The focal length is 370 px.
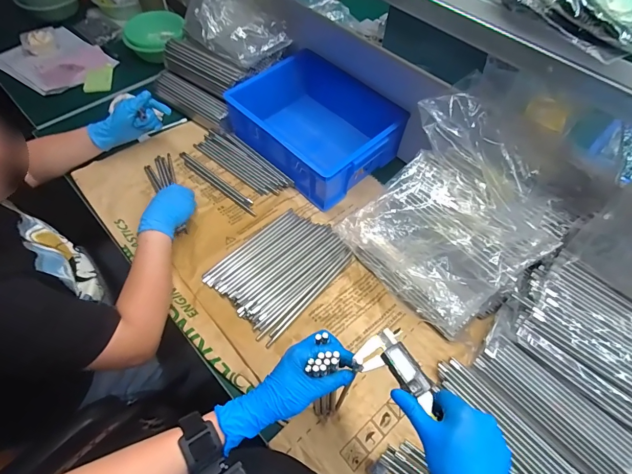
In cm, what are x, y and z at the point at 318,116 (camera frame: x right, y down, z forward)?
(0.7, -32.0, 98.0)

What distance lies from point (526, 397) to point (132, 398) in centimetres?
75.5

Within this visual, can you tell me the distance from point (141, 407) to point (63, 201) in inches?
20.41

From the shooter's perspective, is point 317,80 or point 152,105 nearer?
point 152,105

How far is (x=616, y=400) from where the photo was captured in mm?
531

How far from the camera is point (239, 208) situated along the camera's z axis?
2.636 feet

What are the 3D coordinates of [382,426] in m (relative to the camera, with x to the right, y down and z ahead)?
(0.104, 0.298, 0.579)

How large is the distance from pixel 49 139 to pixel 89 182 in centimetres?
11.8

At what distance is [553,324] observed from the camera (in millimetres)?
569

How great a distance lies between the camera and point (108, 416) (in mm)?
734

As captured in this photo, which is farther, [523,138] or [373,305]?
[373,305]

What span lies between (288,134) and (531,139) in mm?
534

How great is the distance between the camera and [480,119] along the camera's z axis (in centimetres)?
55.1

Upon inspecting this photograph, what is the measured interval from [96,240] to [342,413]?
2.650ft

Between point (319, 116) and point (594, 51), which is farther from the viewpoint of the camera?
point (319, 116)

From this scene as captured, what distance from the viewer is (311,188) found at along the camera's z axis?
0.791 metres

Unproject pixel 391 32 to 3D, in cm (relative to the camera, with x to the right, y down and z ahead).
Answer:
(16.8, -45.1, 81.3)

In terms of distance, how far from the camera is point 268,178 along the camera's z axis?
84.2 cm

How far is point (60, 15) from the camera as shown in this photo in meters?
1.183

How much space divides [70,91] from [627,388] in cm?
133.4

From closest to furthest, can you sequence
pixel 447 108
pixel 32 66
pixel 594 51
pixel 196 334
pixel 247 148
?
pixel 594 51, pixel 447 108, pixel 196 334, pixel 247 148, pixel 32 66

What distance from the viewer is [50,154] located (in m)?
0.809

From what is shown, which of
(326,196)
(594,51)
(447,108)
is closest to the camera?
(594,51)
